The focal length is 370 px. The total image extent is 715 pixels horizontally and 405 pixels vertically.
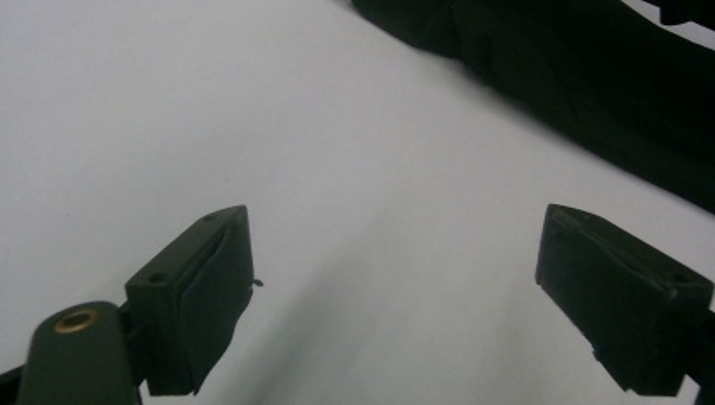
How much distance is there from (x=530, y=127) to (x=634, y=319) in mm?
182

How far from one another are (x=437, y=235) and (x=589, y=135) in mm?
133

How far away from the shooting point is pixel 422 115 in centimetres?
21.8

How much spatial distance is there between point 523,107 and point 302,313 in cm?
19.4

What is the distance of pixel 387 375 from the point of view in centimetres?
13.3

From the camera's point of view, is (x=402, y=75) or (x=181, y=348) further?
(x=402, y=75)

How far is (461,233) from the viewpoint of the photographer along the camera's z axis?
0.570ft

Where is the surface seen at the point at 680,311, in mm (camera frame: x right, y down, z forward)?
(56, 19, 63)

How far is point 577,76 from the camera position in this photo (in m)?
0.252

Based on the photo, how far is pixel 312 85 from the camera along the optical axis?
0.711ft

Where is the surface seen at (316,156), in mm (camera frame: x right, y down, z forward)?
(-21, -24, 186)

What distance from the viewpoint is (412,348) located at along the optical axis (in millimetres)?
140

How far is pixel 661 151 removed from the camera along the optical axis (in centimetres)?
22.5

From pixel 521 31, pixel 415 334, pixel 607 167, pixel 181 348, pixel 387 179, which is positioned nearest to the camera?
pixel 181 348

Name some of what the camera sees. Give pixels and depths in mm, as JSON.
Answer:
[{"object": "garment", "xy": [591, 76], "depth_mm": 254}]

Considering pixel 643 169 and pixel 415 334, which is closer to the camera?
pixel 415 334

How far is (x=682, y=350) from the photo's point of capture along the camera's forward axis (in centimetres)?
6.6

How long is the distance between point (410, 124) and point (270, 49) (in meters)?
0.101
